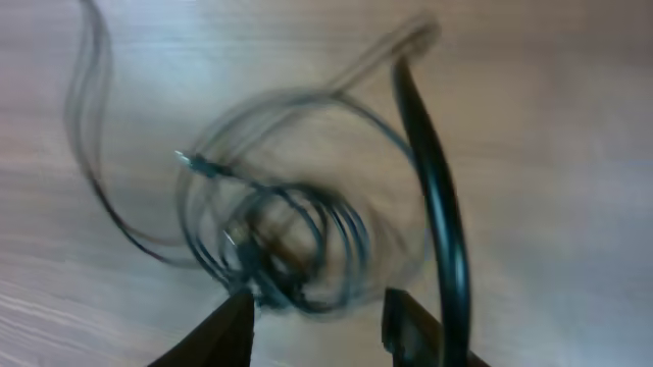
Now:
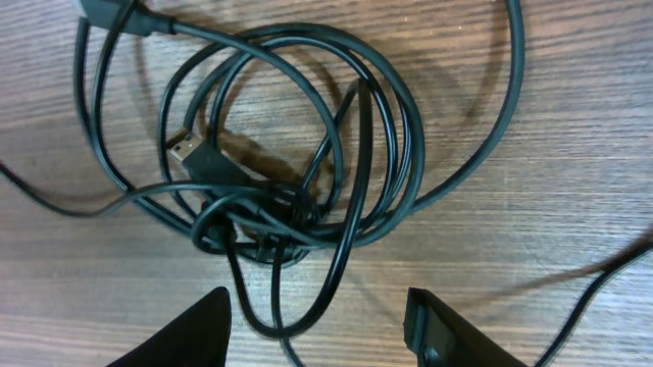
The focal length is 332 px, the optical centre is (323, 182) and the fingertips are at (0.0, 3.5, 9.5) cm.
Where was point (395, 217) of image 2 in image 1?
[347, 303]
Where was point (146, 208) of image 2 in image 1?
[200, 259]
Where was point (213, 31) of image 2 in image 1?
[257, 185]
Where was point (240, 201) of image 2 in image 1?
[260, 272]
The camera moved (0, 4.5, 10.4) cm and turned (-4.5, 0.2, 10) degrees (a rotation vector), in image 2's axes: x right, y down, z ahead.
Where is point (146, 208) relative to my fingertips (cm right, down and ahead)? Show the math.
In image 1: (200, 259)
Lens distortion: small
Without the rotation = (200, 259) rotated by (4.5, -0.2, -10) degrees = (214, 252)
Parallax in x = 214 - 146 = 68 px
Pixels from centre = 214 - 323 = -109 px
Depth = (focal length * move right - pixels from centre * move ahead) / parallax = (332 * 0 - (-109) * 10.4) / 68 = (0 - (-1133.6)) / 68 = 1133.6 / 68 = 16.7 cm
Right of the camera = (x - centre x) * depth / focal length = (146 - 323) * 16.7 / 332 = -8.9 cm
Down from the camera = (y - centre y) * depth / focal length = (208 - 182) * 16.7 / 332 = 1.3 cm
From the fingertips = (right, down, depth) - fingertips = (-8.9, 1.3, 16.7) - (0.0, 3.5, 9.5) = (-8.9, -2.2, 7.2) cm
Between the fingers? no
